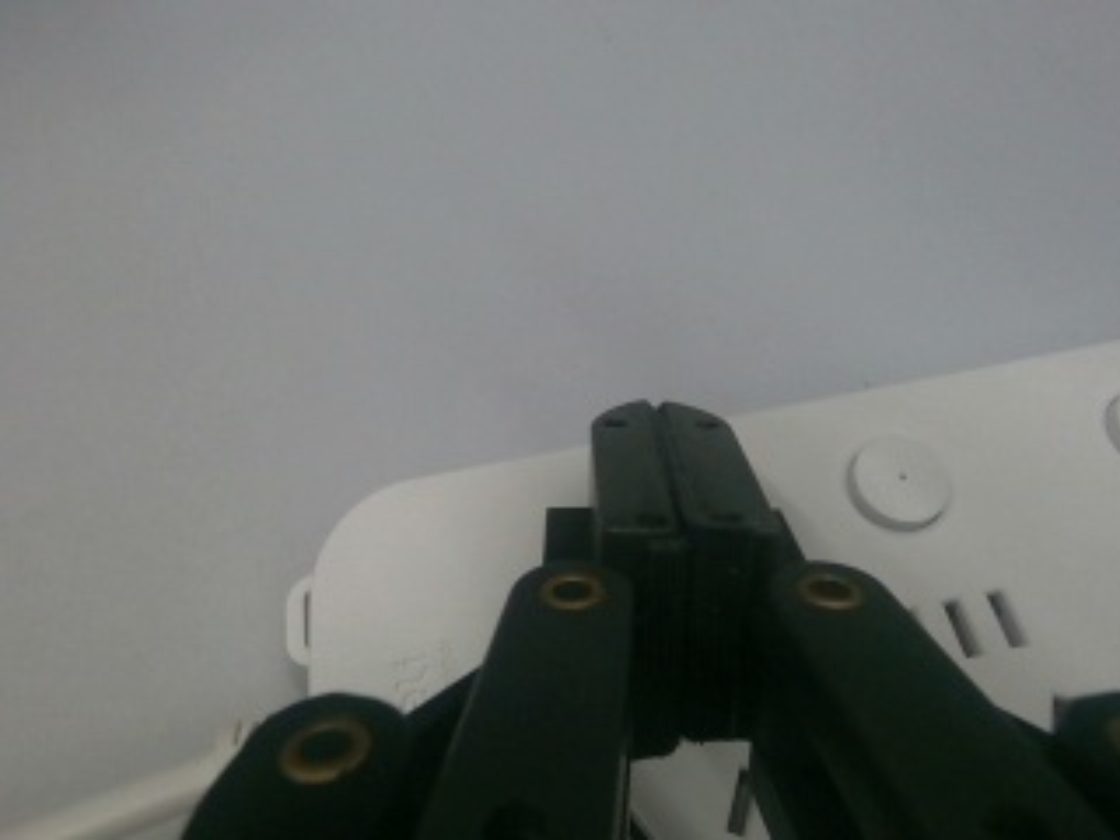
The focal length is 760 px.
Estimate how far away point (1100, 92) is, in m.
0.210
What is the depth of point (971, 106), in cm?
20.9
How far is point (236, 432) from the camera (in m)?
0.165
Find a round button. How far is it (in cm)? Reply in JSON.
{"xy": [894, 477], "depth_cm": 11.7}
